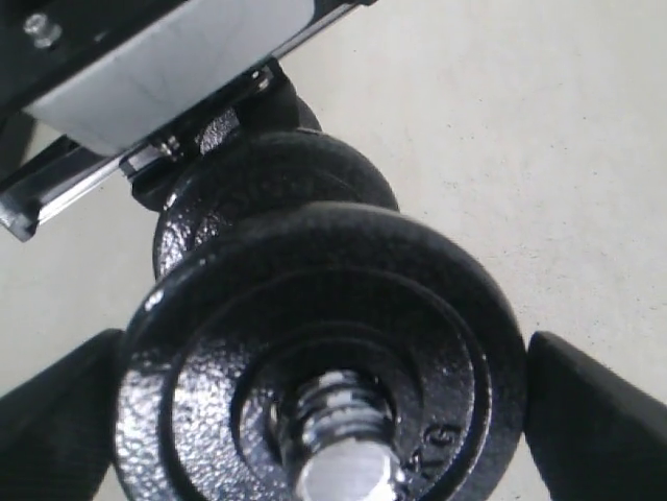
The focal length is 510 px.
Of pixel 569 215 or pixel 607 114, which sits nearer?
pixel 569 215

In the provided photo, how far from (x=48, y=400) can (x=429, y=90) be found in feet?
1.346

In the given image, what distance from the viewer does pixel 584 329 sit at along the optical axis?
0.324 metres

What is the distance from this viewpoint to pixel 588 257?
34.8 centimetres

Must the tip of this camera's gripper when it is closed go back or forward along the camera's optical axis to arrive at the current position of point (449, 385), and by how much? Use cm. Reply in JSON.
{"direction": "back", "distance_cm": 2.9}

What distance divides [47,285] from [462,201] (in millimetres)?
311

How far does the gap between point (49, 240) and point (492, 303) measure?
1.289 ft

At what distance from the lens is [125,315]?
36.0cm

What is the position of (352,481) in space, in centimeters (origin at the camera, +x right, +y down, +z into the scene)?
(0.3, 3.0, 6.2)

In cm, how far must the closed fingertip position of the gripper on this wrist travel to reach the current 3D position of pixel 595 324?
26.6

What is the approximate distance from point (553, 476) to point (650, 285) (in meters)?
0.294

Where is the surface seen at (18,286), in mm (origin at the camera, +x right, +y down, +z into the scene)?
(-230, 43, 381)

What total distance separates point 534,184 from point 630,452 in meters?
0.332

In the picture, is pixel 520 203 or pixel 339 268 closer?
pixel 339 268

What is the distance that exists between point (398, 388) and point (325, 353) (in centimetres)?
1.4

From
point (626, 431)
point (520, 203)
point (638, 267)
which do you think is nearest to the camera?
point (626, 431)

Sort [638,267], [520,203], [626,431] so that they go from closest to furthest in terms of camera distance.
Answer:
[626,431] → [638,267] → [520,203]

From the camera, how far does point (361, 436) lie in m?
0.073

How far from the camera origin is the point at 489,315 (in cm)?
9.0

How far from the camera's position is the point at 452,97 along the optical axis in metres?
0.432

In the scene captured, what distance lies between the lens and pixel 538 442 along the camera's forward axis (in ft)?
0.318

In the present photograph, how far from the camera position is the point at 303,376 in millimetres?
84

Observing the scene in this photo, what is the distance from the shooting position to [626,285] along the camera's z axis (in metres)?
0.336

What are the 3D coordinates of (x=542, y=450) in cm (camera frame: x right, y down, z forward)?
(3.9, 4.1, 9.6)

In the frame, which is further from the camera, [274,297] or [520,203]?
[520,203]

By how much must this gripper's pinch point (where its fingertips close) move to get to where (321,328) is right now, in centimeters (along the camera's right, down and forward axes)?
(-0.1, -1.5, -3.6)

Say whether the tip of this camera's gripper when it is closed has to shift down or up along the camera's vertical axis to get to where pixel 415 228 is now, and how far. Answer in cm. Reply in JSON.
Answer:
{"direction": "up", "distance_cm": 3.2}
